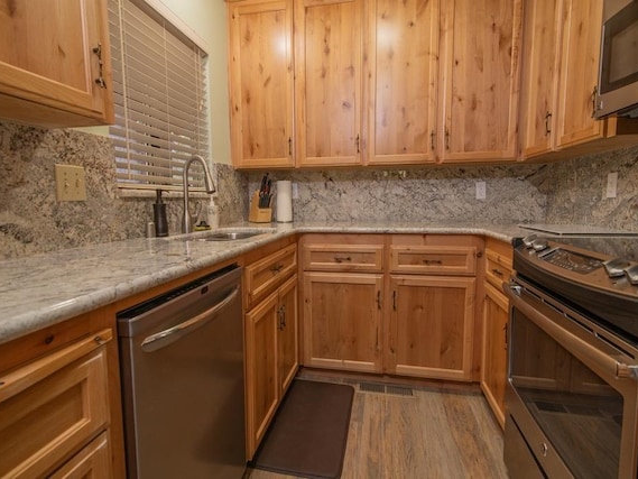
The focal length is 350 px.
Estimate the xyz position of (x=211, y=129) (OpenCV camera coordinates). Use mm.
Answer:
(-683, -697, 2252)

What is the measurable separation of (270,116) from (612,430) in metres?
2.27

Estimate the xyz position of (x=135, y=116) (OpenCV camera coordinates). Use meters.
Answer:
(-0.84, -0.56, 1.63)

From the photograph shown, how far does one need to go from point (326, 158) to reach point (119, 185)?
127 centimetres

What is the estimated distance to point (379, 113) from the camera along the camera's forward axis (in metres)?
2.25

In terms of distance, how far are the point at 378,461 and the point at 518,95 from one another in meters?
2.10

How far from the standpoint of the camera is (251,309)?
56.5 inches

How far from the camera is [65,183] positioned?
1247mm

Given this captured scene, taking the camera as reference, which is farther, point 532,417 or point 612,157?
point 612,157

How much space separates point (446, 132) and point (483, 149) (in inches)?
9.7

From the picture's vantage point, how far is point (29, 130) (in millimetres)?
1134

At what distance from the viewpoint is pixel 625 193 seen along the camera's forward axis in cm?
164

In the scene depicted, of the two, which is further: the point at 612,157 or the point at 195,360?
the point at 612,157

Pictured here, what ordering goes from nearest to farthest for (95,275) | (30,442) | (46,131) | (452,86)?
(30,442) → (95,275) → (46,131) → (452,86)

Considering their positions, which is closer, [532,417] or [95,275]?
[95,275]

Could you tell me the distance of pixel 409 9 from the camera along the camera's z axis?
2127 millimetres

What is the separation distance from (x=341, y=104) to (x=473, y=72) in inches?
31.9

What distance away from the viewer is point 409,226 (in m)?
2.13

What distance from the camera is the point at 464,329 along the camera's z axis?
201 centimetres

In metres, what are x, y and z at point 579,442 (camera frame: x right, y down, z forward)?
(0.69, 0.54, 0.93)

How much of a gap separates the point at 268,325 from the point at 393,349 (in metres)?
0.87

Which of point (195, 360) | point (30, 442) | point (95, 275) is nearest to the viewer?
point (30, 442)

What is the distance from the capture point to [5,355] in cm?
53
